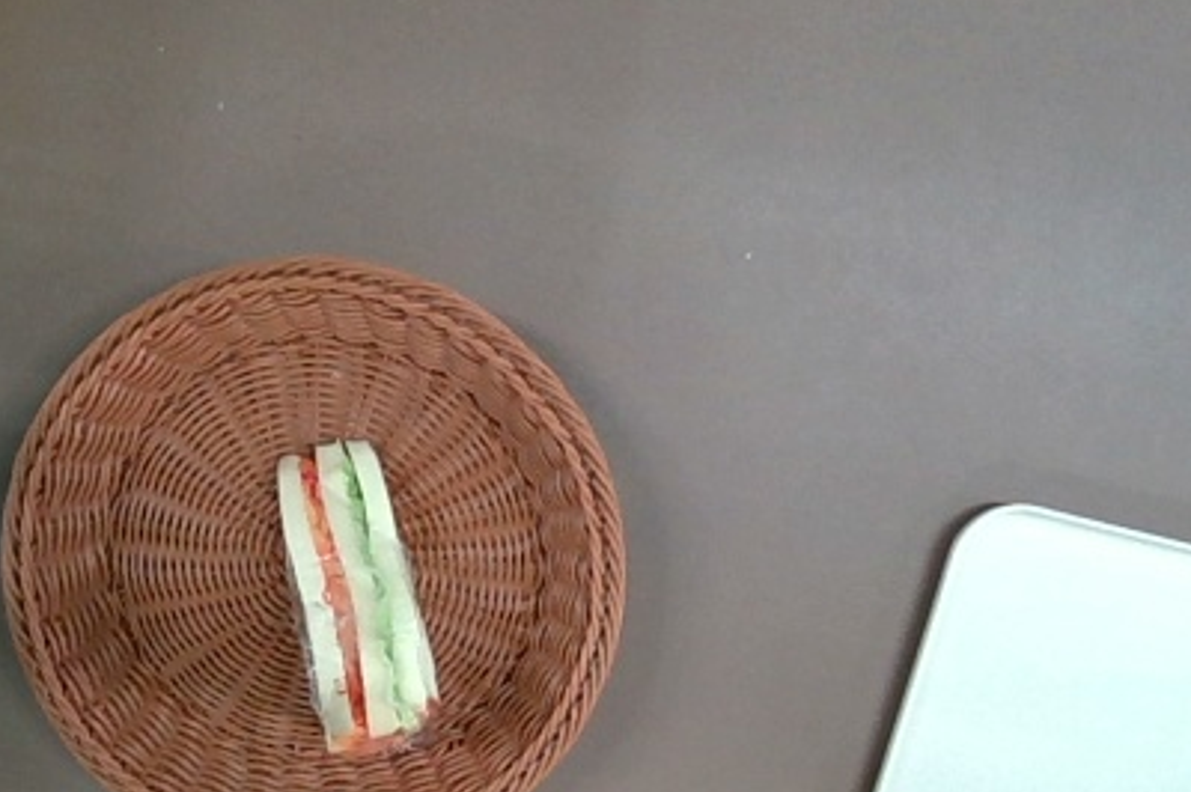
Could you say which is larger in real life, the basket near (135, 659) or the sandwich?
basket
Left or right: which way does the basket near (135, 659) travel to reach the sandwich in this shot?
right
